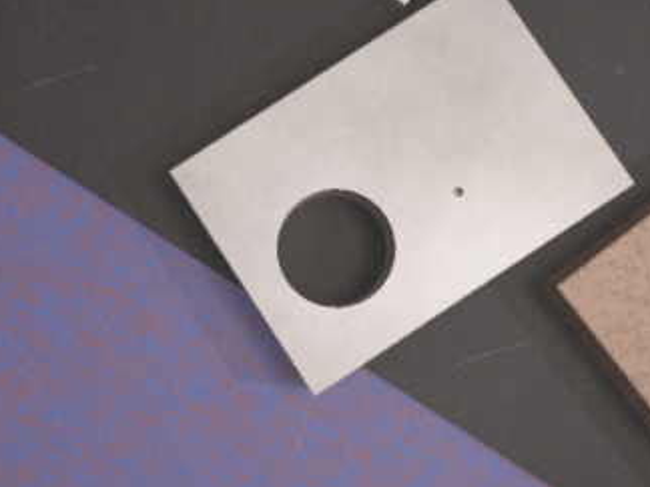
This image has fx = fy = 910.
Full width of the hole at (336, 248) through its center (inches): 1.9
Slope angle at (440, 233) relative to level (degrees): 0
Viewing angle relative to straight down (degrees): 4
